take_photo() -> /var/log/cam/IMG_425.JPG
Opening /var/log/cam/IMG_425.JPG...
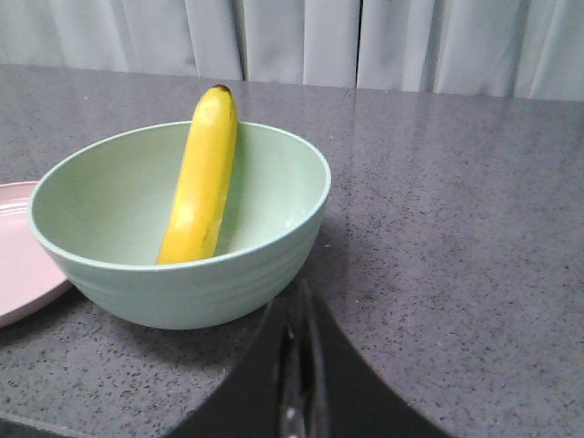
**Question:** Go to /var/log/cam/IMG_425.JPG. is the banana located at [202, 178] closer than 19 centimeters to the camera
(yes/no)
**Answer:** no

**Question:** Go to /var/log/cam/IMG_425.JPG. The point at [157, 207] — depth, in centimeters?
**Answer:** about 39.7 centimeters

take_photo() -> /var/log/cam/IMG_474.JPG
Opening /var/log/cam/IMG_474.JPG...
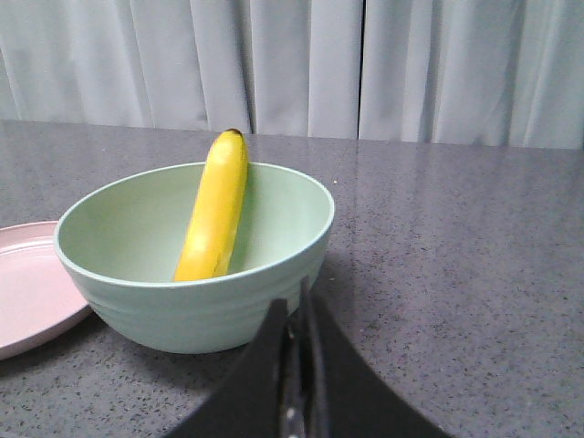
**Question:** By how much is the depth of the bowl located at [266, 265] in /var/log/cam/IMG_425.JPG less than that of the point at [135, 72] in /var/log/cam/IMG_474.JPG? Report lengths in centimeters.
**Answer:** 60.0 centimeters

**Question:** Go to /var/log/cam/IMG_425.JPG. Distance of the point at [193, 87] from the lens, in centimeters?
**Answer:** about 77.5 centimeters

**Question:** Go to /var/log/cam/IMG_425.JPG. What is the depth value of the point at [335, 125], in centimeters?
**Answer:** about 63.3 centimeters

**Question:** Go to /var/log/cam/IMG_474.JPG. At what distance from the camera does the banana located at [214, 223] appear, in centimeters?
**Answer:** about 36.5 centimeters

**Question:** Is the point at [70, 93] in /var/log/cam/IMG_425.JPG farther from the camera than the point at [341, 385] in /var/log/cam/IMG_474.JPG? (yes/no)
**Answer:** yes

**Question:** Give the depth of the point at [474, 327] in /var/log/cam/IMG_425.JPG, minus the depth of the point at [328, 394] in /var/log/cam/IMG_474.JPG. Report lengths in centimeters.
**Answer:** 25.0 centimeters

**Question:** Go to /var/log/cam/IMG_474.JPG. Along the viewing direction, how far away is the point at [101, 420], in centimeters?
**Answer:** about 28.6 centimeters

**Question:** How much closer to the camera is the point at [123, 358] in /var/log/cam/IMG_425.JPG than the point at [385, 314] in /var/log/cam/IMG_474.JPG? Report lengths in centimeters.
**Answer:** 6.8 centimeters

